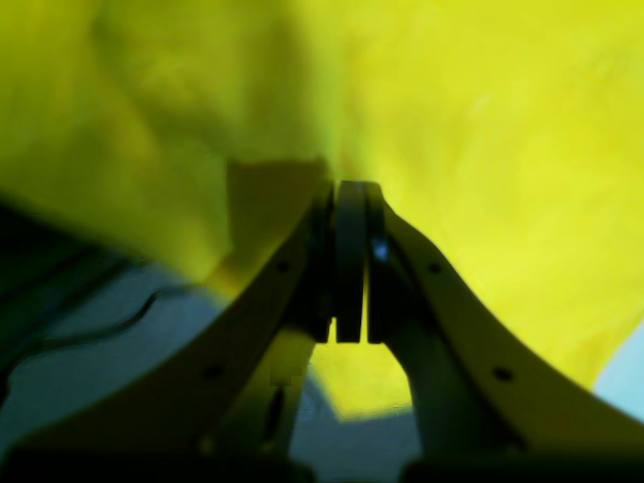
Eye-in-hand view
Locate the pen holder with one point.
Not in view.
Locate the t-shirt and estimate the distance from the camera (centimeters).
(x=497, y=133), 14 centimetres
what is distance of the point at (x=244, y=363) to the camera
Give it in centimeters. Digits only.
6
